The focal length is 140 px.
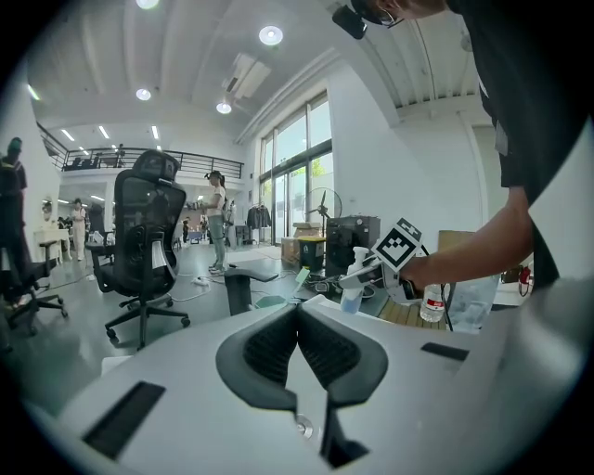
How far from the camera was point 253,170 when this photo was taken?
5532mm

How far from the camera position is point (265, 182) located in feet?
18.082

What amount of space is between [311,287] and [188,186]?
20.919 ft

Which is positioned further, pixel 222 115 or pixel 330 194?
pixel 222 115

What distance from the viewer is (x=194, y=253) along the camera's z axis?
11.595 ft

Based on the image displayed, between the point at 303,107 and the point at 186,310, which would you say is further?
the point at 303,107

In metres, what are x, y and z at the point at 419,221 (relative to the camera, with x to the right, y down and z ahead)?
(1.828, -0.228, 1.707)

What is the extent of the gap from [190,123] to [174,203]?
6.771m

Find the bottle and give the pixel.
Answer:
(351, 300)

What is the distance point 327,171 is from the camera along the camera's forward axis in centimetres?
327.9

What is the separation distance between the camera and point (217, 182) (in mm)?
2134

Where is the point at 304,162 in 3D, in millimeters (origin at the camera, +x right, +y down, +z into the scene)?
(214, -2116, 3757)

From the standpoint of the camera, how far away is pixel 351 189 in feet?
8.262

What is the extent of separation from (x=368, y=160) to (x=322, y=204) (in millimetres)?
1185

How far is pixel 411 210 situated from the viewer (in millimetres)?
1783

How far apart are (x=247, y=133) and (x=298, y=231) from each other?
212.00 inches

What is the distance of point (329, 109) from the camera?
2.632m

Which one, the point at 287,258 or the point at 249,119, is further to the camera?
the point at 249,119
